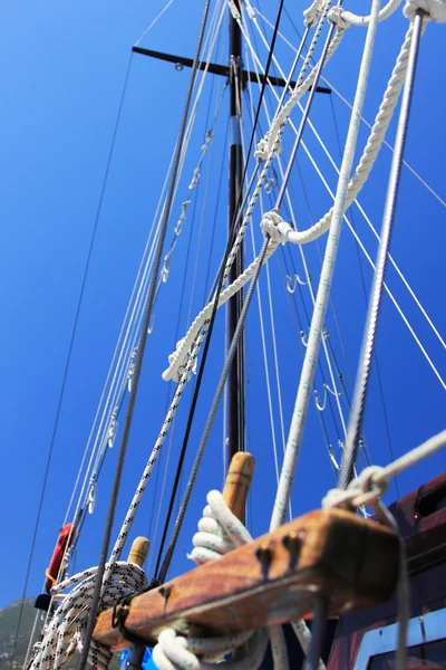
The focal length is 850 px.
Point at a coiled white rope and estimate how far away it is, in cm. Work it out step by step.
Position in the image: (78, 615)
Opposite edges: (39, 669), (127, 563)
Size in the image = √((127 - 39)² + (669 - 563)²) = 138 px
Physical size ≈ 33.8 cm
Distance = focal length · physical size / size in the image = 850 · 33.8 / 138 = 208.2 cm
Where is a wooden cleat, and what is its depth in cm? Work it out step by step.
Position in the image: (279, 583)
Opposite edges: (94, 634), (397, 543)
Size in the image = √((397 - 94)² + (634 - 543)²) = 316 px
Physical size ≈ 45.8 cm
Distance = focal length · physical size / size in the image = 850 · 45.8 / 316 = 123.2 cm
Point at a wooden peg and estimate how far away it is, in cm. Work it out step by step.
Position in the image: (239, 481)
Opposite edges: (234, 514), (243, 451)
Size in the image = √((243 - 234)² + (514 - 451)²) = 64 px
Physical size ≈ 11.7 cm
Distance = focal length · physical size / size in the image = 850 · 11.7 / 64 = 155.4 cm
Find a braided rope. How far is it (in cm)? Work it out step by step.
Position in the image: (368, 149)
Opposite edges: (306, 242), (410, 26)
Size in the image = √((410 - 306)² + (242 - 26)²) = 240 px
Physical size ≈ 69.0 cm
Distance = focal length · physical size / size in the image = 850 · 69.0 / 240 = 244.4 cm
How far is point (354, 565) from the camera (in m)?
1.184
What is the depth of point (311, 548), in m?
1.175
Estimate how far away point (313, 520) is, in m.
1.195
